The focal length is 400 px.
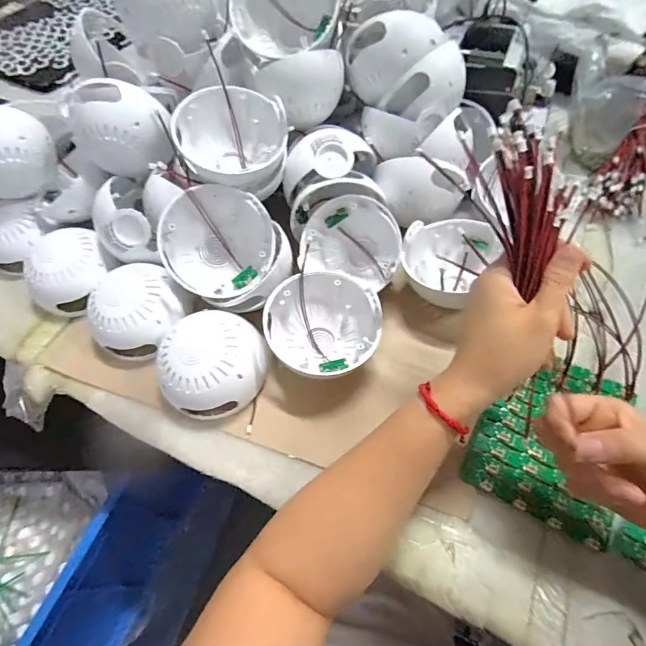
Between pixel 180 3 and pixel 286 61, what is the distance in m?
0.14

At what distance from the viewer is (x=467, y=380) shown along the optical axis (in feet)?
0.94

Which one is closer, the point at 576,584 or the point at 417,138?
the point at 576,584

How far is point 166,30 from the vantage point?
0.44 metres

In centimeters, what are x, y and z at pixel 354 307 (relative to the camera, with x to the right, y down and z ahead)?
(3.5, -1.7, 44.3)

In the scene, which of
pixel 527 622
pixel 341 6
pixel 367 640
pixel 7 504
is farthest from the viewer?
pixel 7 504

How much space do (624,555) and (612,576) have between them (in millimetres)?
20

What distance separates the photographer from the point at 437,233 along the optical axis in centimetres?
47.7

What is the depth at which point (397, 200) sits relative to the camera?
462 millimetres

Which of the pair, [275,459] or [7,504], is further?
[7,504]

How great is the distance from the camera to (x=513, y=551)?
0.34 meters

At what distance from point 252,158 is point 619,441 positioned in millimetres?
437

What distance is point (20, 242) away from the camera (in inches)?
20.00

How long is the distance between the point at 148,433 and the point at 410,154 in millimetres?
424

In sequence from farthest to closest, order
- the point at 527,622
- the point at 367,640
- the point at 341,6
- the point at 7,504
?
the point at 7,504 > the point at 367,640 > the point at 341,6 > the point at 527,622

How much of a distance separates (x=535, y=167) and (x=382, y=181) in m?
0.24

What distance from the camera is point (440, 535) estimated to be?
1.155 ft

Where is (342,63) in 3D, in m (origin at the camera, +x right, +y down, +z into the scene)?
(0.022, -0.293, 0.452)

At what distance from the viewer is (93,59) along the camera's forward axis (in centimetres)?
43.3

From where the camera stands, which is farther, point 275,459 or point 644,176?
point 644,176

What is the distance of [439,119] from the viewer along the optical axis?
0.45 m

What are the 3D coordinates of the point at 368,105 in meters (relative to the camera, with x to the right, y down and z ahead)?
(0.054, -0.256, 0.470)

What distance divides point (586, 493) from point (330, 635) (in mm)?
350
